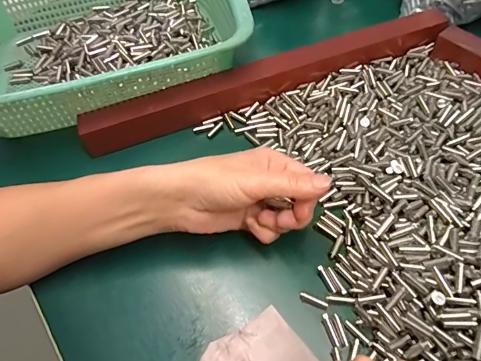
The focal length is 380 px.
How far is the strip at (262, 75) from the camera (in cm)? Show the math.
Endpoints: (81, 137), (448, 21)
Actual size ≈ 40.8 cm
Size in the image = √((448 - 81)² + (137 - 21)²) = 385 px
Depth = focal length × actual size / size in the image = 380 × 40.8 / 385 = 40.3 cm
